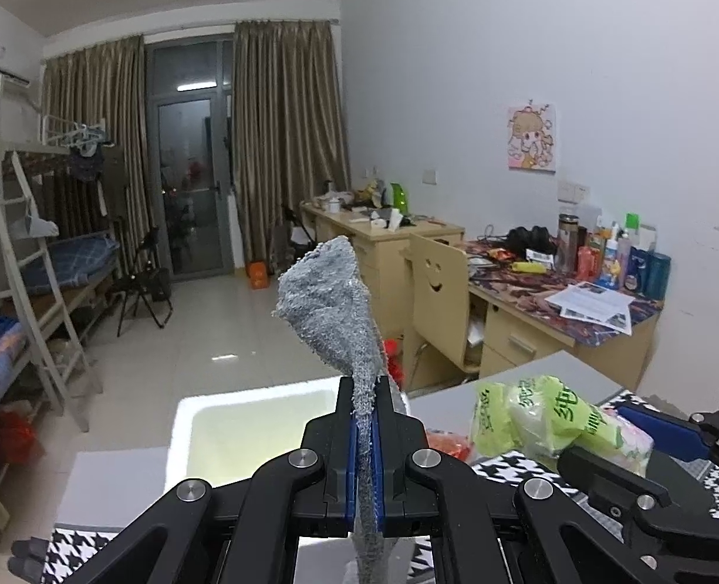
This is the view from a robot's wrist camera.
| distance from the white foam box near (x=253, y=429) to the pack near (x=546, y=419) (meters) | 0.3 |
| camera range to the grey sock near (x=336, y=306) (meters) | 0.1 |
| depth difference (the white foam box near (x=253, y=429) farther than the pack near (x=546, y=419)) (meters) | 0.2 |
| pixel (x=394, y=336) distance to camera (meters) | 2.0 |
